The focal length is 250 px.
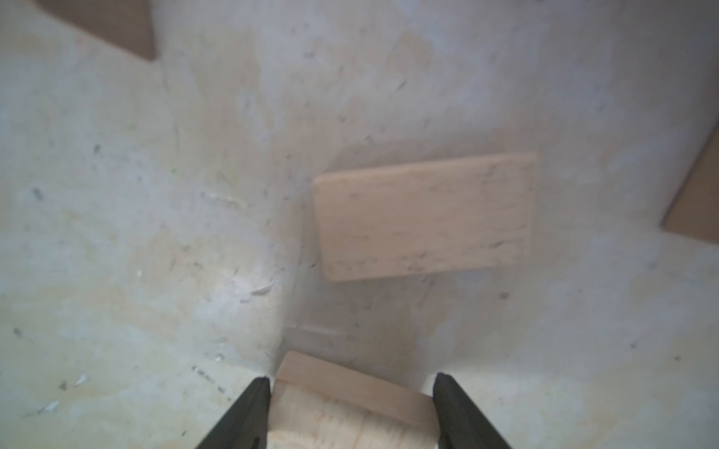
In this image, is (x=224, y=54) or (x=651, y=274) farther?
(x=651, y=274)

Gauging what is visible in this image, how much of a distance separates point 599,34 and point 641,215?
0.177 ft

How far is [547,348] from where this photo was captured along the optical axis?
0.096m

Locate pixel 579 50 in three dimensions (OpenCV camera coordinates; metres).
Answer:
(0.060, -0.045, 0.067)

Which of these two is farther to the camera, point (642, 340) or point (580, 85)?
point (642, 340)

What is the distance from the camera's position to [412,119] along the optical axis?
72 mm

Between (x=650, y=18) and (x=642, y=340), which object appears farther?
(x=642, y=340)

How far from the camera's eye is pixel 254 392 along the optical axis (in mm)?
81

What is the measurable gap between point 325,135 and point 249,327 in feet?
0.225

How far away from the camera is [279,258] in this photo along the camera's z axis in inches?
3.32

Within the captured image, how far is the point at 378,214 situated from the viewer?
6.7 centimetres

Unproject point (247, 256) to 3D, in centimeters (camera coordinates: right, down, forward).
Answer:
(-3.6, 0.8, 8.4)

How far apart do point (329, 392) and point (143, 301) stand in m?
0.072

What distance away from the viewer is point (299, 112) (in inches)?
2.80

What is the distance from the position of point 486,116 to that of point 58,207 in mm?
133

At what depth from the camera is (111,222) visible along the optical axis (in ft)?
0.263

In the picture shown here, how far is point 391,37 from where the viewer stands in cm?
6.6

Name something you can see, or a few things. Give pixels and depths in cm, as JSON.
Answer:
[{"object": "pale wooden rectangle", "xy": [423, 217], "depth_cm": 6.7}, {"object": "pale wooden block", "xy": [349, 404], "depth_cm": 8.3}]
